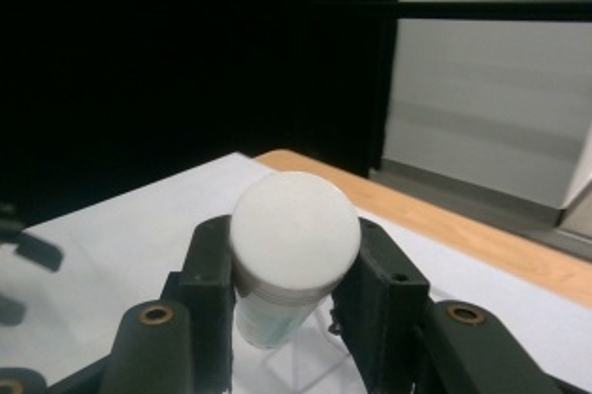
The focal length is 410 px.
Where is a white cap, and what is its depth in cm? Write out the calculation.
Pixel: (295, 227)
Opposite edges: (230, 237), (359, 237)
Size in the image = 359 − 230 = 129 px
Physical size ≈ 2.6 cm
Distance = focal length × physical size / size in the image = 410 × 2.6 / 129 = 8.3 cm
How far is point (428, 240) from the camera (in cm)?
45.0
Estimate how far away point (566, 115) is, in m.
1.36
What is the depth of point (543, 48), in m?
1.33
